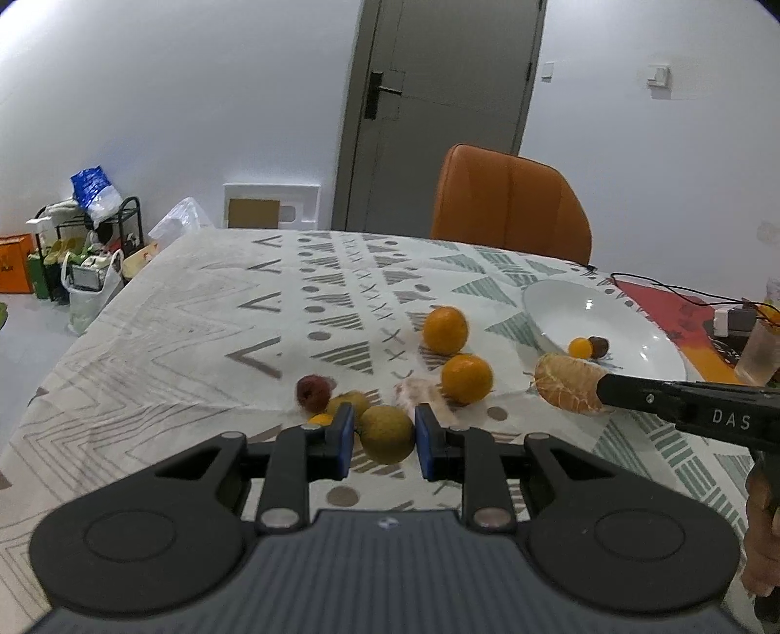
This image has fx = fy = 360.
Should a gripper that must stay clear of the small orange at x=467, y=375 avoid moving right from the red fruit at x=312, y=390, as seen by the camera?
Yes
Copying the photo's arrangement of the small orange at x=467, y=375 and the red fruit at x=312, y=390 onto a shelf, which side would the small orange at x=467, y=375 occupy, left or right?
Right
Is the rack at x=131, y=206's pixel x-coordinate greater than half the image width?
No
